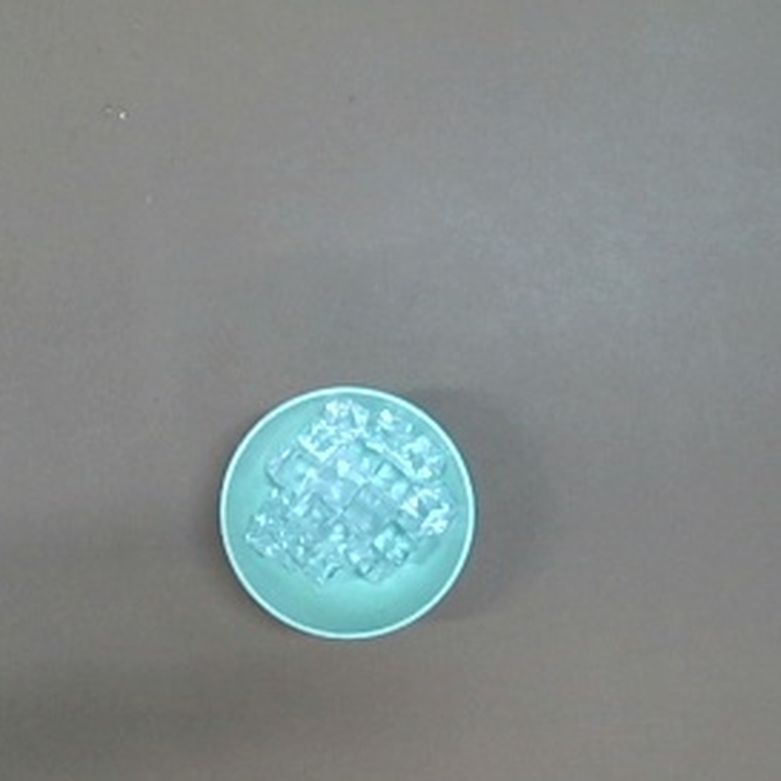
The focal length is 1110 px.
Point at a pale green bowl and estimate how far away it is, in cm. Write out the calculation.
Location: (350, 610)
Edges: (221, 512), (473, 512)
Span in pixels = 473 - 221 = 252 px
True span ≈ 13.5 cm
Distance from the camera = focal length · true span / span in pixels = 1110 · 13.5 / 252 = 59.5 cm
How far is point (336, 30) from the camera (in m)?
0.600
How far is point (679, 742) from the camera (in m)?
0.656
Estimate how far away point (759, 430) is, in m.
0.633
